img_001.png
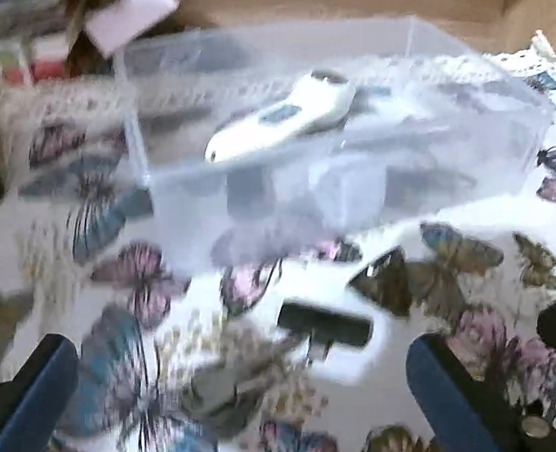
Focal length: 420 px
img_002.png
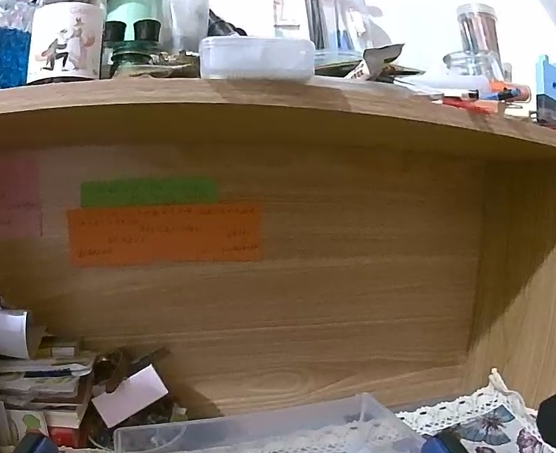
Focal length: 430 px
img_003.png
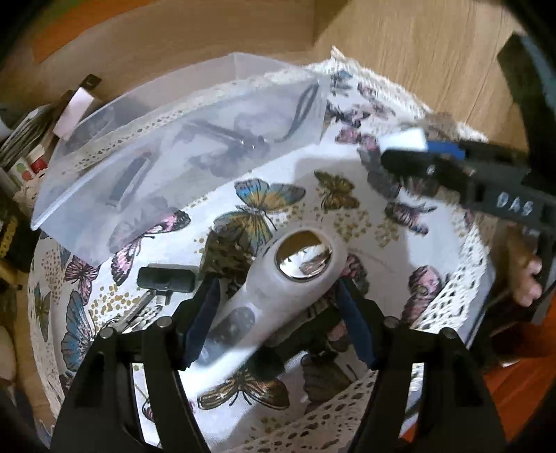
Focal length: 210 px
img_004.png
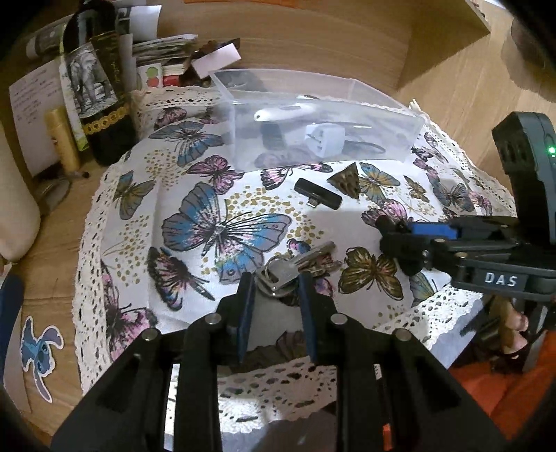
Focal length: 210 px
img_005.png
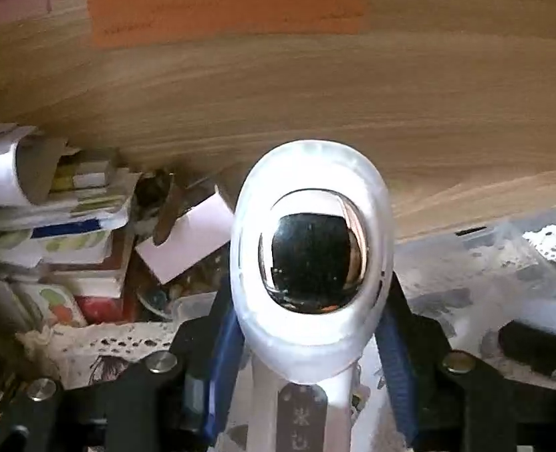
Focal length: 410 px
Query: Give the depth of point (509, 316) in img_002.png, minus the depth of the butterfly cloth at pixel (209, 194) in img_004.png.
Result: 33.2 centimetres.
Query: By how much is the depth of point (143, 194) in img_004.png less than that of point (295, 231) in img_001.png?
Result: 5.1 centimetres.
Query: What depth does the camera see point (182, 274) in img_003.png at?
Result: 13.0 centimetres.
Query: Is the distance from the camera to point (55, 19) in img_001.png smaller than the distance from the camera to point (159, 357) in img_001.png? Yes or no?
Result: No.
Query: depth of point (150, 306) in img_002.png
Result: 45.1 centimetres.
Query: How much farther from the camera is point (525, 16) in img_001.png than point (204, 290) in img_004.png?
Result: 29.6 centimetres.
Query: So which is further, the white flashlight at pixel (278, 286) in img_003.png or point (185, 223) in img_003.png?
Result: Point (185, 223) in img_003.png.
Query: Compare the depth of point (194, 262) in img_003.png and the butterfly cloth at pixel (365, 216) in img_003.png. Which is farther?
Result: The butterfly cloth at pixel (365, 216) in img_003.png.
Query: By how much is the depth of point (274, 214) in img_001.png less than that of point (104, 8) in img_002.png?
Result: 6.6 centimetres.
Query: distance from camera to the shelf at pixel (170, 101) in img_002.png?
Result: 23.3 centimetres.
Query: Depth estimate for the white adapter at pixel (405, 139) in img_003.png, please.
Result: 11.8 centimetres.
